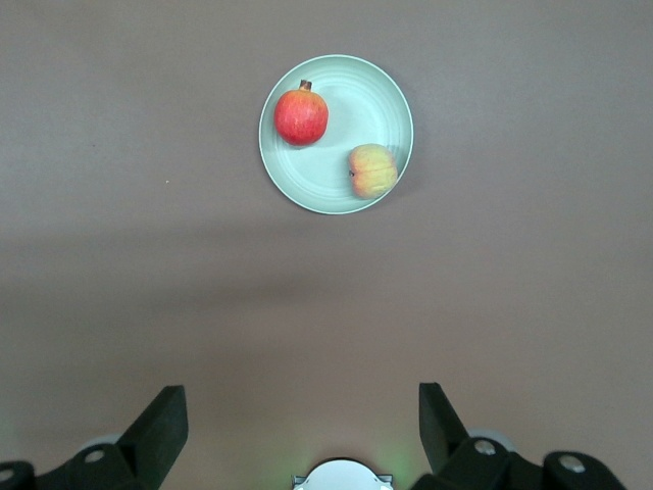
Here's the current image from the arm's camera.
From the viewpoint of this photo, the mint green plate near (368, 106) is 57.5 centimetres away.
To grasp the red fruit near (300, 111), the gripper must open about 7.2 centimetres.
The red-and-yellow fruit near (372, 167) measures 6.2 centimetres across.
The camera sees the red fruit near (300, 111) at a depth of 49.7 centimetres.
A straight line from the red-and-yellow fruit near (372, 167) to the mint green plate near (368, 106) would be 10.3 centimetres long.
